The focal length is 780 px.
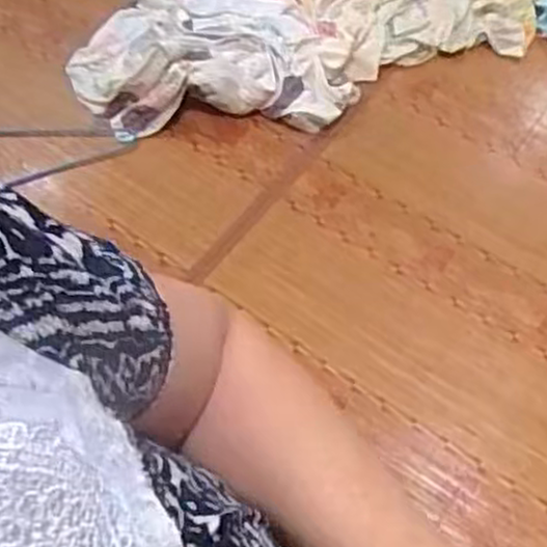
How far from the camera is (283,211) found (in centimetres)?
119.1

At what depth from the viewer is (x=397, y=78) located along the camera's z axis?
132.0cm

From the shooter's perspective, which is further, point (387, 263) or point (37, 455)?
point (387, 263)

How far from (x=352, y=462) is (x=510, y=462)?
0.710 meters

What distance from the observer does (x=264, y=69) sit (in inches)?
49.54

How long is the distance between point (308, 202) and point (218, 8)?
427mm

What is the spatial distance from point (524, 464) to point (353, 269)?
1.183ft

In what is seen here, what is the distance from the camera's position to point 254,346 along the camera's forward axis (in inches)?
15.66

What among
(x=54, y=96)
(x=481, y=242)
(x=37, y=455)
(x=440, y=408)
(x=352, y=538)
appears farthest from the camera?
(x=54, y=96)

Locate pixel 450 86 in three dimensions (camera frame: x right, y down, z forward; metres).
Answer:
(0.307, -0.324, 1.314)

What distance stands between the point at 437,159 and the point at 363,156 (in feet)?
0.398

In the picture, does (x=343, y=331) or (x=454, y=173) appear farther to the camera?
(x=454, y=173)

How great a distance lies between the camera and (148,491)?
271 mm

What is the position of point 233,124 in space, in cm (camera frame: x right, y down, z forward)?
(-6.5, -24.3, 126.5)

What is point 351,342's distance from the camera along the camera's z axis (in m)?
1.086

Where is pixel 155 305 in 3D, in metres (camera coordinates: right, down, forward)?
(-0.050, 0.014, 0.336)

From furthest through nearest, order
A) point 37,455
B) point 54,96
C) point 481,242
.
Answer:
point 54,96 → point 481,242 → point 37,455

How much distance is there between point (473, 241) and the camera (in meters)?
1.155

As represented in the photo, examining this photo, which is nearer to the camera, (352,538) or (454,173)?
(352,538)

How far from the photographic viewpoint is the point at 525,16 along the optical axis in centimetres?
138.1

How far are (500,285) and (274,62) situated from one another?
518 millimetres

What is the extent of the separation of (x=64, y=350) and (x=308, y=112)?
3.321ft

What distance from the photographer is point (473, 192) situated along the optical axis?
3.959ft
